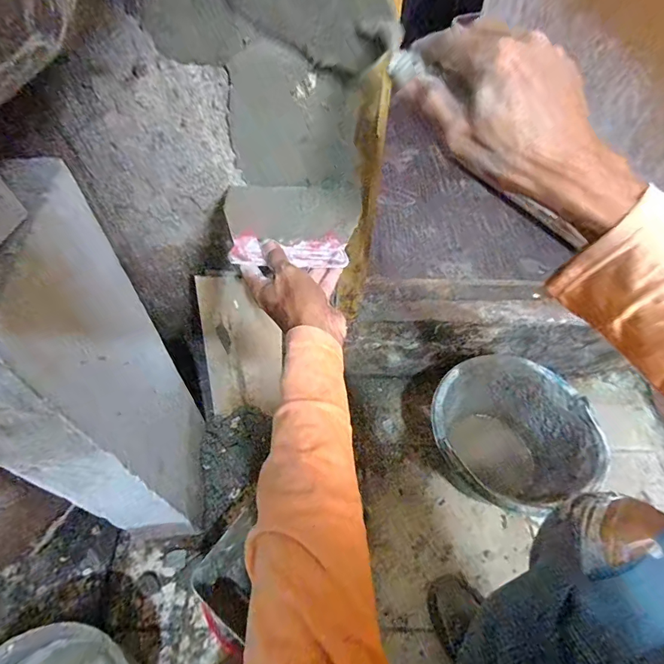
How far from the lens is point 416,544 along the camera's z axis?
72.0 centimetres

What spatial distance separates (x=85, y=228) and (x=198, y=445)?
48.2 cm

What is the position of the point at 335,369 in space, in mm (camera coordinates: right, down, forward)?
(3, 36, 377)

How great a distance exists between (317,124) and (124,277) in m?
0.283

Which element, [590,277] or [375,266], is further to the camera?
[375,266]

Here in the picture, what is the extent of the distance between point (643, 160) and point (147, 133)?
2.763ft

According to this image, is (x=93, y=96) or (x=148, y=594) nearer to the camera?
(x=93, y=96)

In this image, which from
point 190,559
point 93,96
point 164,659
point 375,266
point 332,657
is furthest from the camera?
point 375,266

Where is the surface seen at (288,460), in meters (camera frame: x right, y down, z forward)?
(-0.035, 0.102, 0.319)

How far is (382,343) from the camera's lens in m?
0.818

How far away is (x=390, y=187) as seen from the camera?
3.377ft

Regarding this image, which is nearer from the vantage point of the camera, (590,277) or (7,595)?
(590,277)

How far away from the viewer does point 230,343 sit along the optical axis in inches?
28.64

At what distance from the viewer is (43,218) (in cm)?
31.1

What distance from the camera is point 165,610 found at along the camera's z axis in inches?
25.82

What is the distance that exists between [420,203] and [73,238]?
817mm

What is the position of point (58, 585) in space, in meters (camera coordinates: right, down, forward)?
(-0.459, 0.425, 0.671)

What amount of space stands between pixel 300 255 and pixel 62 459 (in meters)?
0.318

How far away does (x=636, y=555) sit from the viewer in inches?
11.04

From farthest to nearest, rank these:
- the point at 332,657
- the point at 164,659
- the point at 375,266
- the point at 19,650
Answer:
the point at 375,266 → the point at 164,659 → the point at 19,650 → the point at 332,657

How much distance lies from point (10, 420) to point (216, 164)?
358 mm

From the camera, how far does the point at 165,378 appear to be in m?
0.569

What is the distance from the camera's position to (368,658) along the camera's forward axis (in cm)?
25.1
